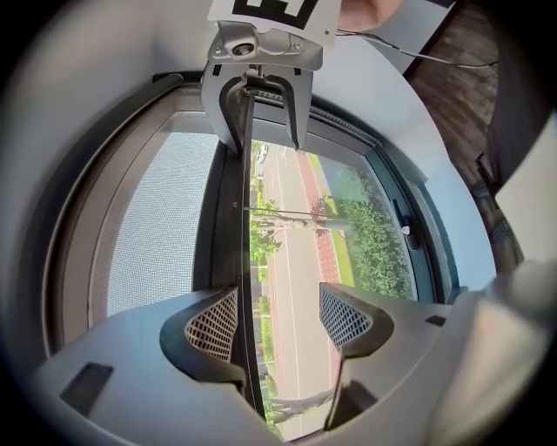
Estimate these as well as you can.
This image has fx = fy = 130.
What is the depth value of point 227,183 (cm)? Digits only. 11.4
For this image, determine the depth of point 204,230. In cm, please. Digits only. 9.8
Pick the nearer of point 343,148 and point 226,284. point 226,284
